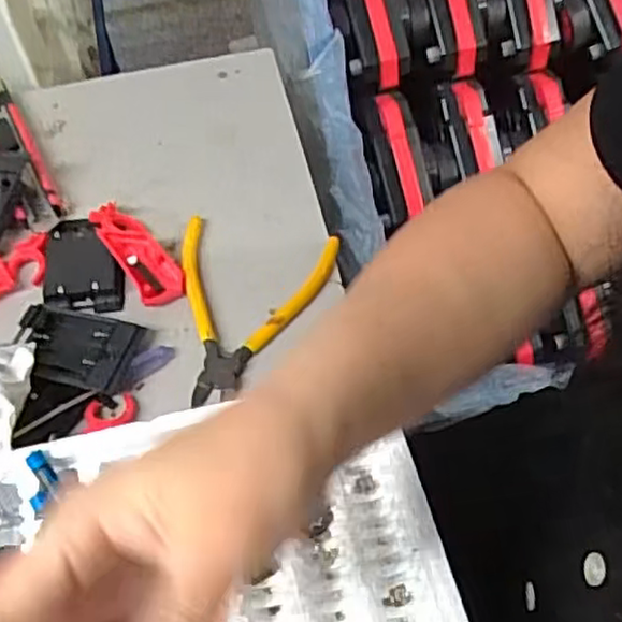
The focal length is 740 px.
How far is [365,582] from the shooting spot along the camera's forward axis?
0.372 m

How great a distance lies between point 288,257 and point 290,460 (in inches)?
12.11

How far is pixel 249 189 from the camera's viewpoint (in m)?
0.561

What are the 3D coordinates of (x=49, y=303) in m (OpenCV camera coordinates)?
(-0.174, -0.005, 0.494)

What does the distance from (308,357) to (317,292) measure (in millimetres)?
236

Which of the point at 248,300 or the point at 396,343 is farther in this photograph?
the point at 248,300

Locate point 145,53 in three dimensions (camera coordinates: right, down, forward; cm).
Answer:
(-37.6, -58.5, 170.1)

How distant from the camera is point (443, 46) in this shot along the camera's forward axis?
28.25 inches

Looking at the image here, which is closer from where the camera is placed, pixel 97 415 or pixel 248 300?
pixel 97 415

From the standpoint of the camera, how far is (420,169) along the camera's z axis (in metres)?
0.711

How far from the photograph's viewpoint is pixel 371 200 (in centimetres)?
67.0

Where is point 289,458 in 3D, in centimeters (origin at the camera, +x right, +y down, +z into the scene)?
(-0.7, 4.5, 22.6)

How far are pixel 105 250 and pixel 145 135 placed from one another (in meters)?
0.131

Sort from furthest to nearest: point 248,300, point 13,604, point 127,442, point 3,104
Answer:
point 3,104 > point 248,300 > point 127,442 > point 13,604

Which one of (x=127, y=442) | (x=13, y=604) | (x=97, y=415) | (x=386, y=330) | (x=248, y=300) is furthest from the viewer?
(x=248, y=300)

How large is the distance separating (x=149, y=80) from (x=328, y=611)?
1.496ft

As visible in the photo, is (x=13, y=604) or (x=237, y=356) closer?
(x=13, y=604)

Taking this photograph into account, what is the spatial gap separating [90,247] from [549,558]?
0.358m

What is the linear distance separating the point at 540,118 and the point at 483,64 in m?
0.077

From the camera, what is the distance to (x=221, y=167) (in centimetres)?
57.9

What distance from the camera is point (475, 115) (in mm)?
720

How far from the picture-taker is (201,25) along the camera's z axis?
177.7 cm

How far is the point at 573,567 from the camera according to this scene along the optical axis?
1.374 feet
